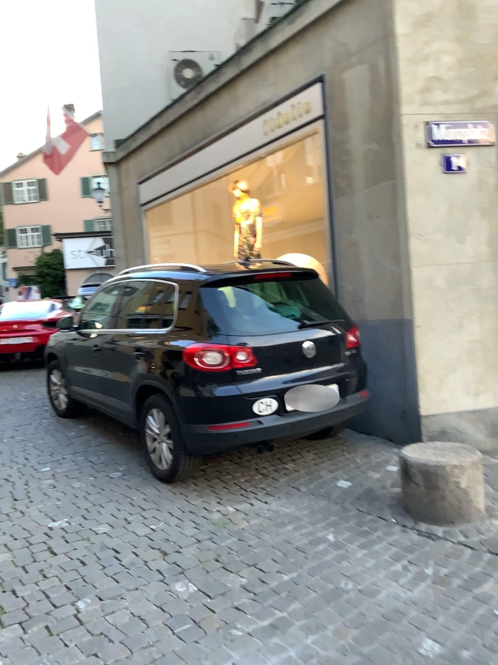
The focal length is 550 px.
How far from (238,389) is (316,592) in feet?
4.78

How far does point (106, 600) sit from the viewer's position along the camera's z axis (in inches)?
101

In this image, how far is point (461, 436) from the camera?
4.43 metres

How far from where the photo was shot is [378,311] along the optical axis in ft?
16.2

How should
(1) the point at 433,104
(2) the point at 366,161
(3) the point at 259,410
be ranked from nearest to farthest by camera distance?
(3) the point at 259,410 → (1) the point at 433,104 → (2) the point at 366,161

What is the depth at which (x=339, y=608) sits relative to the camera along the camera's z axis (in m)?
2.50

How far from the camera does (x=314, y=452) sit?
4.68m

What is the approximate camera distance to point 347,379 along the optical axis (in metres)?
4.25

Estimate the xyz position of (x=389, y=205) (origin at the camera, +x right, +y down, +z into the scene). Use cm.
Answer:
(121, -102, 472)

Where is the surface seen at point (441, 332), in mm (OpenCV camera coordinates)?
(1600, 60, 4578)

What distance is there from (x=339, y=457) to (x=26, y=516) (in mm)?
2402

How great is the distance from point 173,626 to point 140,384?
2.37 m

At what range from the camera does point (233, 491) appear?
3.92m

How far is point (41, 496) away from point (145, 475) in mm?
766

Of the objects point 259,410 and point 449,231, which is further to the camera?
point 449,231

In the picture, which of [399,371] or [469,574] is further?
[399,371]

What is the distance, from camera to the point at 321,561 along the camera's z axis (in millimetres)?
2932

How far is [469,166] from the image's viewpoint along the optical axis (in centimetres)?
457

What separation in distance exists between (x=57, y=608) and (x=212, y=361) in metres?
1.77

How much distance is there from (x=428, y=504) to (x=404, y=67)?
11.1 ft

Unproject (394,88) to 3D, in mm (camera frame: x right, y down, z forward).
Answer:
(1205, -1947, 4547)

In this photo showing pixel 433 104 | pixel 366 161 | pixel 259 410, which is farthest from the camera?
pixel 366 161
